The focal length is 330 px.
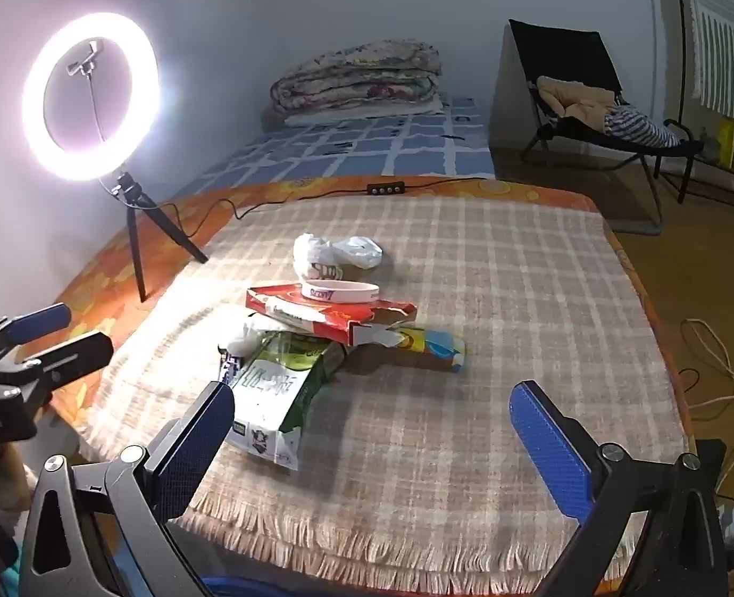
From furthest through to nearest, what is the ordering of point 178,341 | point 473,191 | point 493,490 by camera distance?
point 473,191 → point 178,341 → point 493,490

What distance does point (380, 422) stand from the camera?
0.839ft

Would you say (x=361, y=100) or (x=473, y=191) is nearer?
(x=473, y=191)

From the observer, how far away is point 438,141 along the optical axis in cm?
83.0

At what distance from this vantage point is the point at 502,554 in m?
0.162

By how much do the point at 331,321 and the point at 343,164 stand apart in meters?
0.643

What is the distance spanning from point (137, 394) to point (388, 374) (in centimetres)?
28.9

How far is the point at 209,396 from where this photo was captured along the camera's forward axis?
9.4 cm

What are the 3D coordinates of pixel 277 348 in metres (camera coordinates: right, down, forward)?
(-0.083, 0.047, 0.294)

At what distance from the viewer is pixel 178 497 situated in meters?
0.066

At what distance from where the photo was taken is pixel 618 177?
1.182 m

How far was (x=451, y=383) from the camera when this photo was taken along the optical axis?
272 millimetres

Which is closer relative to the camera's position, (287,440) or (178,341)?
(287,440)

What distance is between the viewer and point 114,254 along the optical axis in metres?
0.630

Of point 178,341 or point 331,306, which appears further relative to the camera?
point 178,341

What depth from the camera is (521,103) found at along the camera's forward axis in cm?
138.0

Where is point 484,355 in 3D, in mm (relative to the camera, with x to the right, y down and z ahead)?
(109, 54, 289)

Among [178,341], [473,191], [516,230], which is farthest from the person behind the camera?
[473,191]

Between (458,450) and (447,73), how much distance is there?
1743 millimetres

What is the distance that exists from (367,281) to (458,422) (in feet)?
0.659

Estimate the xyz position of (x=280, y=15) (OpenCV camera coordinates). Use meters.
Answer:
(-0.473, -1.503, 1.215)

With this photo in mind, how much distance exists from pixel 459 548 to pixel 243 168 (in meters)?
1.053

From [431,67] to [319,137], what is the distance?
0.518 m
